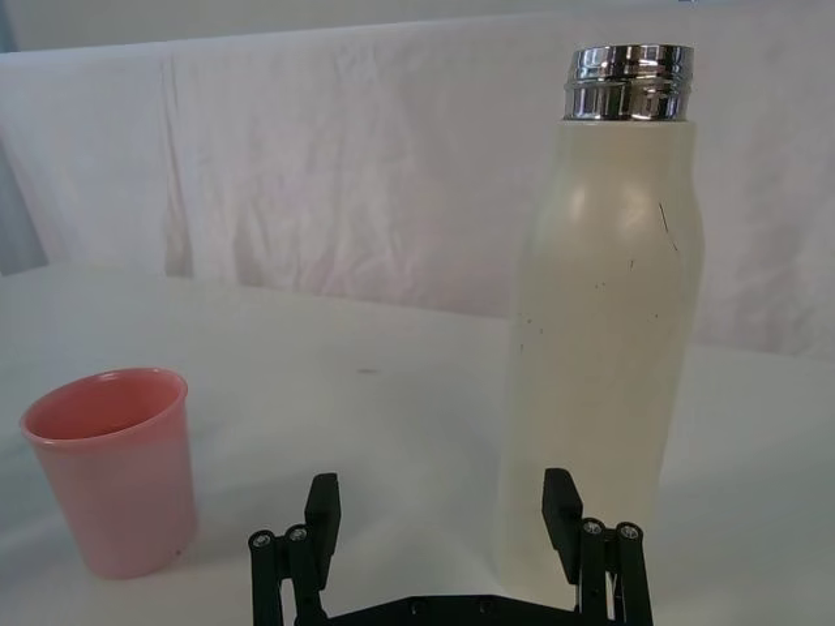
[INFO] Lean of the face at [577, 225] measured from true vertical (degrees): 22°
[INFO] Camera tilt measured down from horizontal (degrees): 21°
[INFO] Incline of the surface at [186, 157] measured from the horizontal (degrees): 89°
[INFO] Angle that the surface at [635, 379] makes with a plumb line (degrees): 0°
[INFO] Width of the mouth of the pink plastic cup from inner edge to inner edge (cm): 6.2 centimeters
